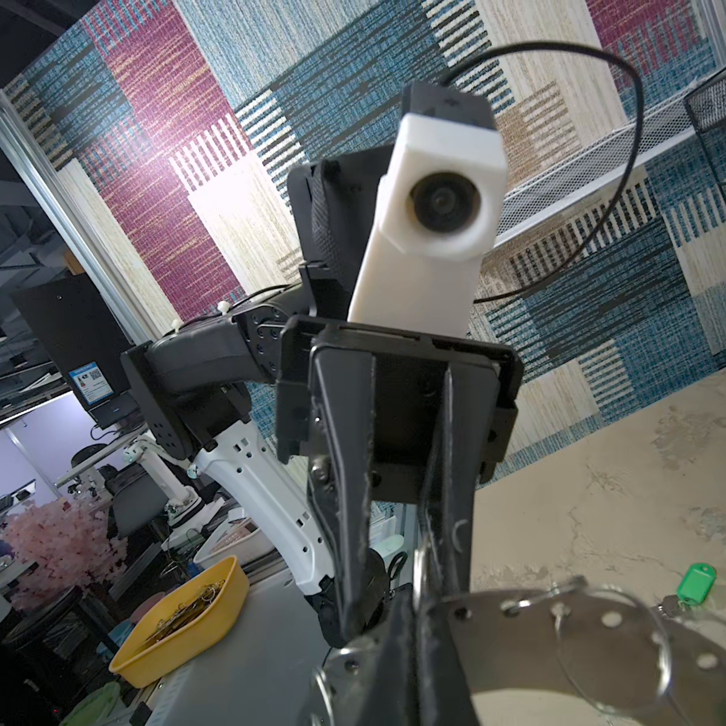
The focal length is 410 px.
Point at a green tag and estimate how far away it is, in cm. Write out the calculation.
Pixel: (697, 583)
Edges: (685, 604), (707, 564)
Span in pixels = sqrt((707 - 685)^2 + (604 - 564)^2) = 46 px
Real span: about 4.5 cm
Distance from the camera = focal length * real span / span in pixels = 410 * 4.5 / 46 = 40.1 cm
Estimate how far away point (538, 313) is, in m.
0.715
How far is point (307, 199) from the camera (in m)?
0.220
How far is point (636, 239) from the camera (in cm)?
67.5
